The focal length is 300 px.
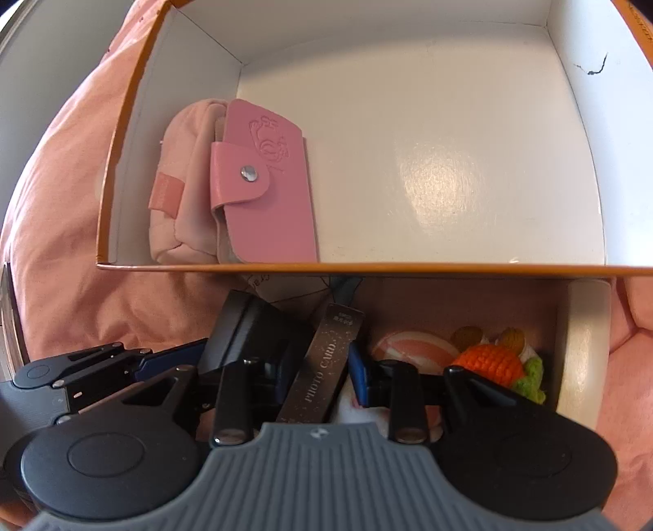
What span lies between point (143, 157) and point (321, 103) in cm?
13.9

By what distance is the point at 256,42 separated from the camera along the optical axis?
0.216 m

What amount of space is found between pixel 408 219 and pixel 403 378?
13.0 centimetres

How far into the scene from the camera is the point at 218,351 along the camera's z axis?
0.517 feet

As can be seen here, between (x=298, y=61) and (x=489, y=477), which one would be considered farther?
(x=298, y=61)

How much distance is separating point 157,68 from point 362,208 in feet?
0.601

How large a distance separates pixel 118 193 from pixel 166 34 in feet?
0.437

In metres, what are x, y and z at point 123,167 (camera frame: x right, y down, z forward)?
(-0.121, -0.067, 0.150)

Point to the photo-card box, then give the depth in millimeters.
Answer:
(323, 376), 157 millimeters

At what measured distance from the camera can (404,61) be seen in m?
0.189

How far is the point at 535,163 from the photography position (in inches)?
6.17

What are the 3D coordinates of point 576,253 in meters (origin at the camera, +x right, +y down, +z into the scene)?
(0.164, -0.015, 0.147)

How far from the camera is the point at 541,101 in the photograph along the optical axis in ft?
0.493

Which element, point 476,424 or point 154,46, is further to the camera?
point 154,46

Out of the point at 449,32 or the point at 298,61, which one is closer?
the point at 449,32

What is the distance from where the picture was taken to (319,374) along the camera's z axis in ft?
0.519

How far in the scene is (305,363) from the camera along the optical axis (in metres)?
0.162

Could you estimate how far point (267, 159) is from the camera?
0.584ft
